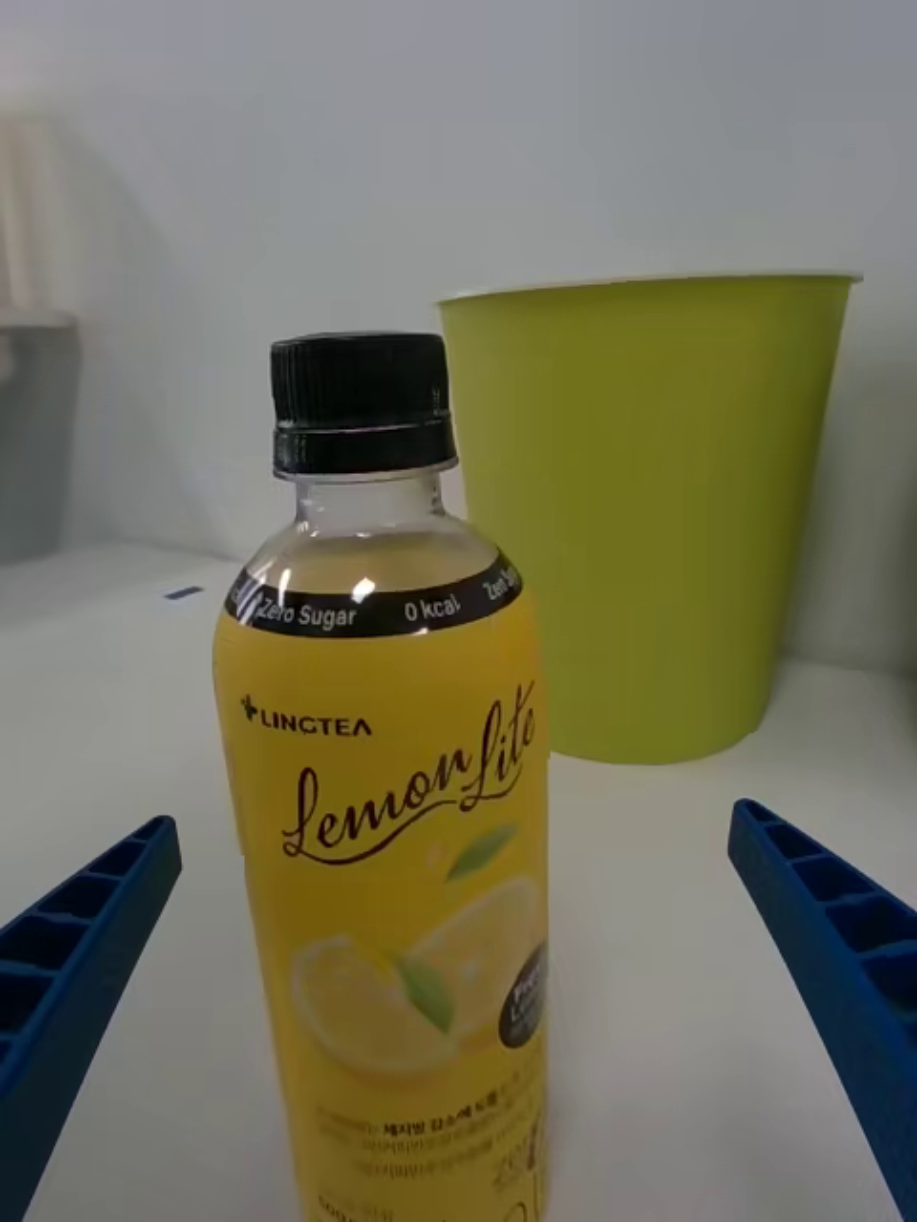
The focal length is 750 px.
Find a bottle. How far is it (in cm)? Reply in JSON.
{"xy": [392, 860], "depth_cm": 12.4}
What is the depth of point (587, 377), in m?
0.311
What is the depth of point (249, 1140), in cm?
20.7
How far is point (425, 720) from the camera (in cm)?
11.8
